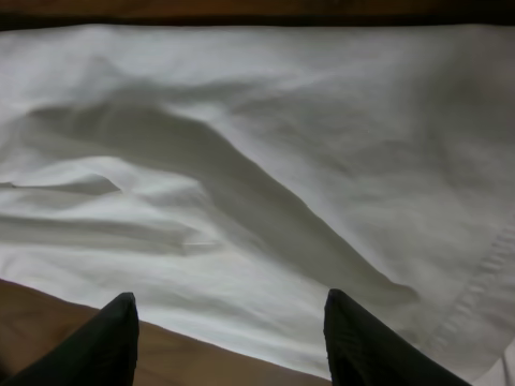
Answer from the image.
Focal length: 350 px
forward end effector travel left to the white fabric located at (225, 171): 0.092 m
